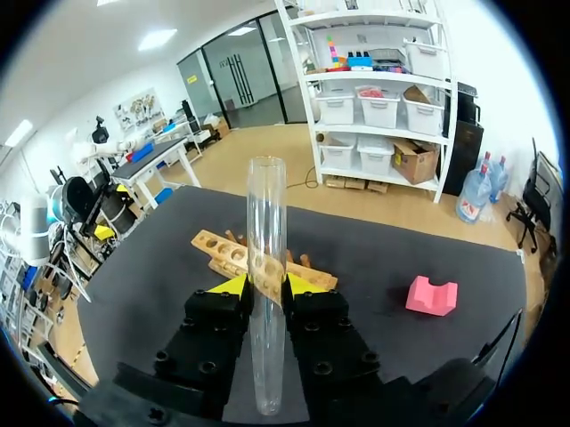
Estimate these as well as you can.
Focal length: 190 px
The depth of the tube located at <267, 213> is 4.1 in.
Going straight from pixel <382, 200> to the tube located at <267, 213> covers 62.6 in.
Pixel <382, 200> appears at a camera distance of 55.1 in.
